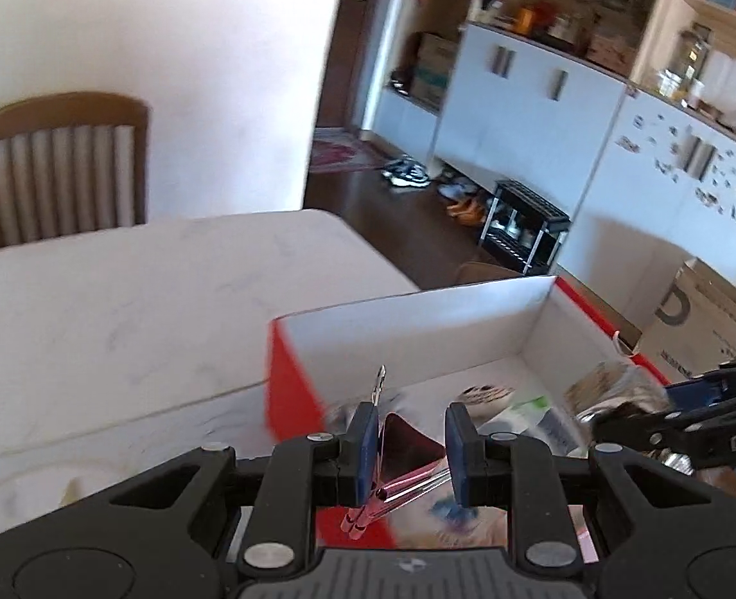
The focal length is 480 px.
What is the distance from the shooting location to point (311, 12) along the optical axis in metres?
1.098

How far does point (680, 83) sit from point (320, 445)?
218.6cm

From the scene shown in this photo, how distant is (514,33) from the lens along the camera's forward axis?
7.013 feet

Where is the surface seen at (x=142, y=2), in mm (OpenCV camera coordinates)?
(-534, -673, 861)

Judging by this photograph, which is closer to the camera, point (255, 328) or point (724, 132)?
point (255, 328)

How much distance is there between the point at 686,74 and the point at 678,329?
3.658 ft

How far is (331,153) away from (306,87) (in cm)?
168.9

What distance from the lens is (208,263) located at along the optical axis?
0.537m

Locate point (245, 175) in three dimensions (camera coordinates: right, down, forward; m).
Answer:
(-0.353, -0.350, 1.315)

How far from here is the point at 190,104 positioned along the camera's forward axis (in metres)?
1.098

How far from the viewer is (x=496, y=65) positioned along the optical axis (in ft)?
7.083

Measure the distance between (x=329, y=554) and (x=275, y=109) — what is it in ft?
4.342

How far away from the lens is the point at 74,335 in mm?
406

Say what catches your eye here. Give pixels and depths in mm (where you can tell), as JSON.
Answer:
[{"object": "red box", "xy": [288, 384], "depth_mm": 308}, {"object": "pink binder clip", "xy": [401, 458]}]

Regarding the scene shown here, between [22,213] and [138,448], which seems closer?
[138,448]

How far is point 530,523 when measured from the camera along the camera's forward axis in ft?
0.217

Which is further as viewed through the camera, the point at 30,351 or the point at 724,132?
the point at 724,132

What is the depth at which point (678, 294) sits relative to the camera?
57.84 inches
